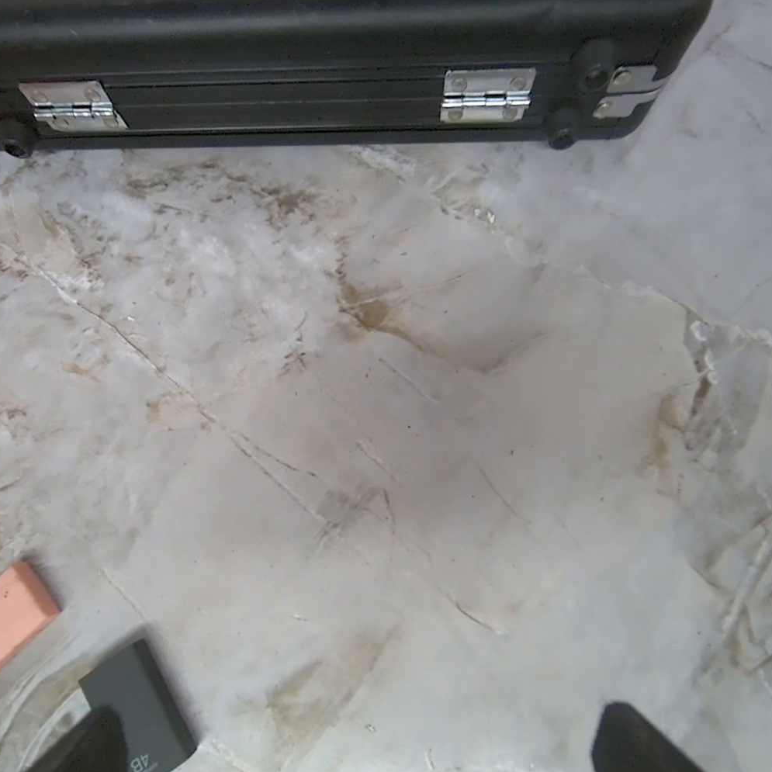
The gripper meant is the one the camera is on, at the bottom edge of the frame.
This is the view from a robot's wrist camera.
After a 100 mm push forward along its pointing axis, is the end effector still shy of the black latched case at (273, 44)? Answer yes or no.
Yes.
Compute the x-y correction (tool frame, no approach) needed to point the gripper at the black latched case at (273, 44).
Left: 33 mm, up: 120 mm.
